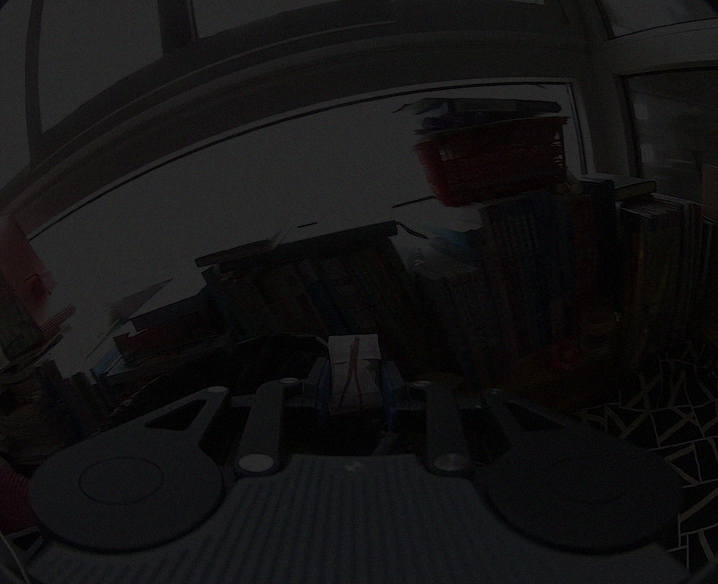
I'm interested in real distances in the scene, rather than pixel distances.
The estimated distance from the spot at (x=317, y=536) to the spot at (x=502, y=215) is 376 millimeters.
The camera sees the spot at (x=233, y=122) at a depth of 421 millimeters.
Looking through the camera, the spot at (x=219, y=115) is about 413 millimeters away.
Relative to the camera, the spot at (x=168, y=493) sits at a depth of 44 millimeters.
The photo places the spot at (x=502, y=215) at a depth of 351 millimeters.
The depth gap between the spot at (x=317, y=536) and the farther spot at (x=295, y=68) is 355 millimeters.
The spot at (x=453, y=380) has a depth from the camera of 419 millimeters.
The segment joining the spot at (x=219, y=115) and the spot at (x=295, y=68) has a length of 129 millimeters.
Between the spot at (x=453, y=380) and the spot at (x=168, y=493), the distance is 417 millimeters.
